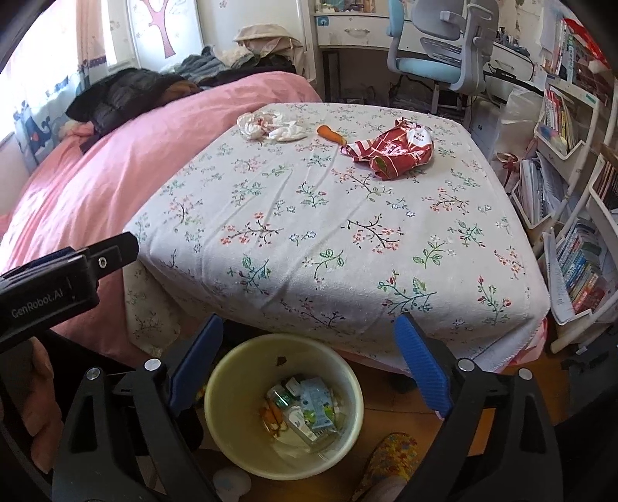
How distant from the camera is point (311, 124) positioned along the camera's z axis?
1.350ft

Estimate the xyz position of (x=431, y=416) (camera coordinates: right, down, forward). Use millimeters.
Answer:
(294, 393, 408)

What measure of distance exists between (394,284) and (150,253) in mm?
256

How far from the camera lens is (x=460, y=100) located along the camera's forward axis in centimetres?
109.6

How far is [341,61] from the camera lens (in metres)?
1.305

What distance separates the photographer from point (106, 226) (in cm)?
24.7

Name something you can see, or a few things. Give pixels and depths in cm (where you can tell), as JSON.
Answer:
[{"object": "blue-grey desk chair", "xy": [444, 50]}, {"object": "patterned slipper", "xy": [390, 460]}, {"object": "floral cloth", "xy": [328, 232], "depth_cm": 21.5}, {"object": "cream bin", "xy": [216, 390], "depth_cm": 28.5}, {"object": "pink cover", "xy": [116, 162], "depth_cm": 31.4}, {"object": "crumpled red snack bag", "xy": [394, 151]}]

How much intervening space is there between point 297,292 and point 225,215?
0.118m

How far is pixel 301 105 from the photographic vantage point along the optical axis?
50.3 centimetres

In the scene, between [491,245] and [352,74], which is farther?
[352,74]

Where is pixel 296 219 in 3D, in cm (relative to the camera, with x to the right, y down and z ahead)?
(-1.1, -3.1, 23.1)

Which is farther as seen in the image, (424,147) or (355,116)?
(355,116)

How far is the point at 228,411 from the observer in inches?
12.15

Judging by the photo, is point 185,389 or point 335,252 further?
point 335,252

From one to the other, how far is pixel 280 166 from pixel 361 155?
0.367ft

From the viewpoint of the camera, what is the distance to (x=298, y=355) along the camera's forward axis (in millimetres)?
374

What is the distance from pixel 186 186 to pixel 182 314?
0.681 feet

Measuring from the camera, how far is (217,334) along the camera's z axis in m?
0.099
